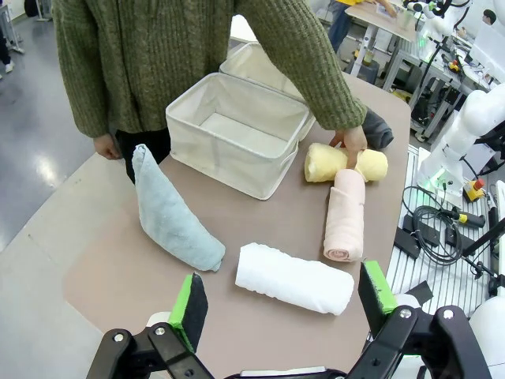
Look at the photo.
Is the pale pink roll's width under 30mm?
No
More than 50mm wide: is that true of the white towel seen at (309, 284)?
Yes
Between the white towel seen at (309, 284) and the pale pink roll, which is at greater depth?
The pale pink roll
Can you measure the white towel seen at (309, 284) to the pale pink roll seen at (346, 207)?
192mm
